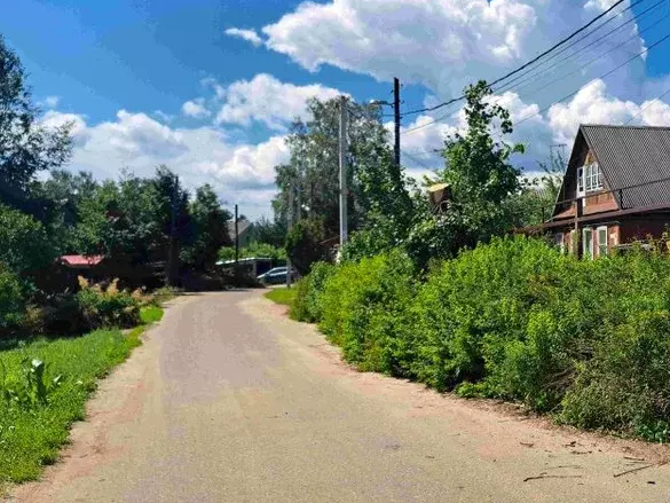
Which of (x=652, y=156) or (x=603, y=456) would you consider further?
(x=652, y=156)

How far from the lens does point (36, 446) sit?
30.1 ft

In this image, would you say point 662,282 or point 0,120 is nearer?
point 662,282

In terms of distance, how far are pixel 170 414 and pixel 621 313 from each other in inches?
244

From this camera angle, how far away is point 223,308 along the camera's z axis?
41215mm

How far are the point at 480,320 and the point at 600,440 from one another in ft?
10.7

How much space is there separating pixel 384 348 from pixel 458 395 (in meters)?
3.26

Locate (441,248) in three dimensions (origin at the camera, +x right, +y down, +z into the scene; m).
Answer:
(2.10, -0.07, 16.54)

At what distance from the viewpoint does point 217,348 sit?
2107 cm

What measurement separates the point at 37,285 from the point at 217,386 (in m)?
24.4

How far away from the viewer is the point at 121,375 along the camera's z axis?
1690 centimetres

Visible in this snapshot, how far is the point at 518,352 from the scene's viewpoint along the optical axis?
30.5ft

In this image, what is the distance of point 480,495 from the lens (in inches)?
246

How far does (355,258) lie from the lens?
24145 millimetres

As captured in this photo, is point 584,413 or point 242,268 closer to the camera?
point 584,413

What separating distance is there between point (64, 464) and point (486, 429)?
4278 mm

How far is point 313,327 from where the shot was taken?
93.0 ft

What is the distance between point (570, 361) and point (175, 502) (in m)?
4.41

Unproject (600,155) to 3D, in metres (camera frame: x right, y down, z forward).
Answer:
(11.49, -4.16, 35.72)

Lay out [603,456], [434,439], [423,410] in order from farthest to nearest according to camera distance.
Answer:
1. [423,410]
2. [434,439]
3. [603,456]

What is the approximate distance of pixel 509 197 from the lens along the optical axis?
17259mm

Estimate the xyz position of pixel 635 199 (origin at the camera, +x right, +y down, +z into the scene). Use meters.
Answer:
(12.57, -2.16, 34.47)

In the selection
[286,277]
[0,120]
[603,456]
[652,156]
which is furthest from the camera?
[286,277]
